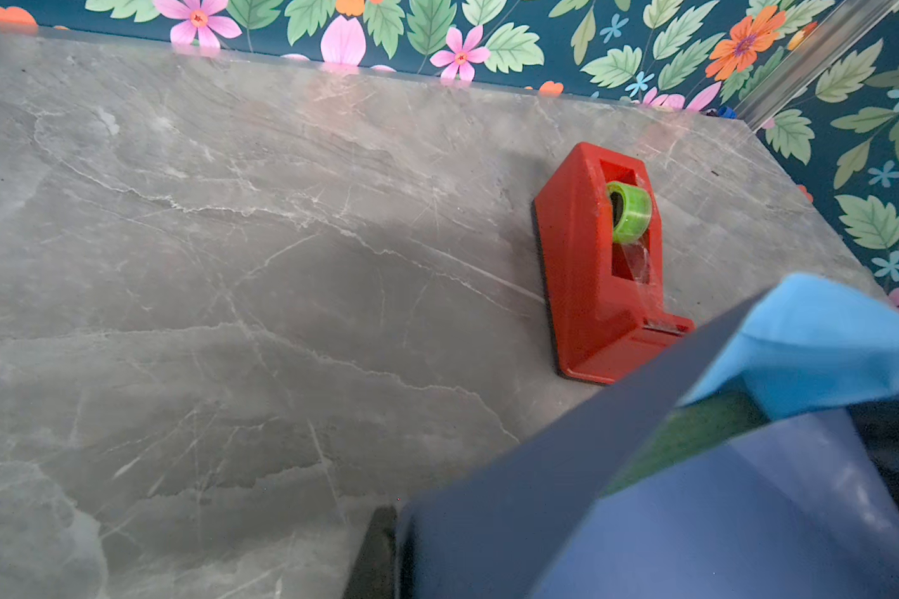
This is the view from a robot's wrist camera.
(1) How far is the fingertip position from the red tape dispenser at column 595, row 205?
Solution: The fingertips are 25.1 centimetres from the red tape dispenser.
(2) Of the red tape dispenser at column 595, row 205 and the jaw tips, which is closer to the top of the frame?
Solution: The red tape dispenser at column 595, row 205 is nearer the top of the frame than the jaw tips.
